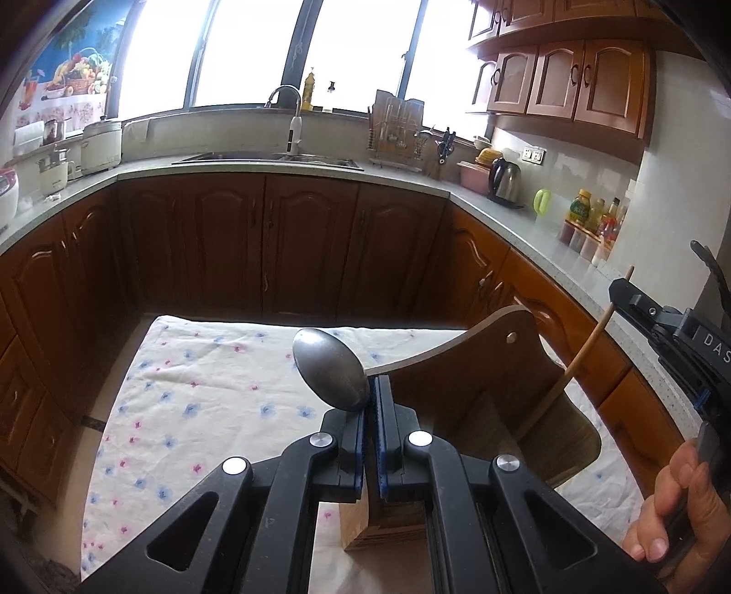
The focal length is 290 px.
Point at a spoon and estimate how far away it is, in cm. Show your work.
Pixel: (328, 366)
Edges: (311, 389), (350, 350)
Size in pixels = √((350 - 311)² + (389 - 350)²) = 55 px
Physical size ≈ 1.8 cm
Distance = focal length × physical size / size in pixels = 290 × 1.8 / 55 = 9.5 cm
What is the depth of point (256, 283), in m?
1.011
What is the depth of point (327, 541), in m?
0.152
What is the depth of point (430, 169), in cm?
117.3
